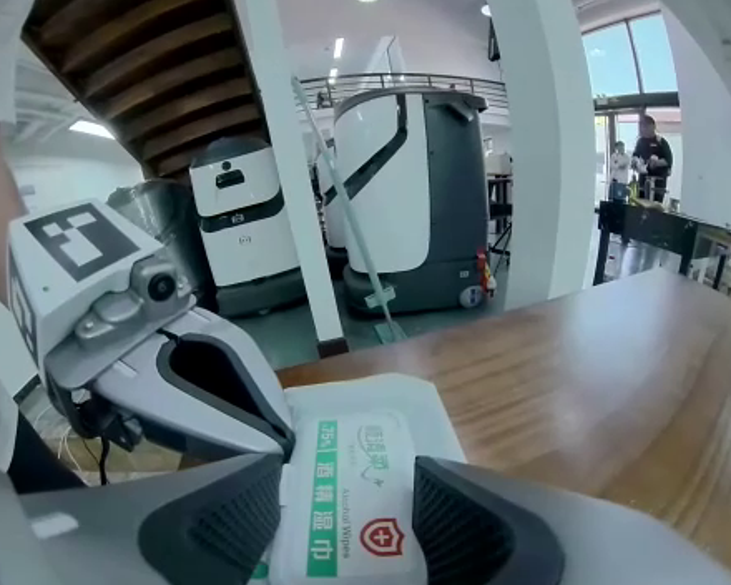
distance from camera to the pack at [371, 421] (centimetres): 13.3
nearer to lens (the point at [409, 537] / the point at [316, 394]): point at [409, 537]
camera depth of the point at [525, 148] (centimetres): 78.9
the point at [459, 286] depth from viewpoint (centimetres): 121.8
the point at [253, 160]-the point at [196, 276] closer to camera: point at [253, 160]
the pack at [371, 421]–the point at [253, 160] distance (centimetres): 155.6
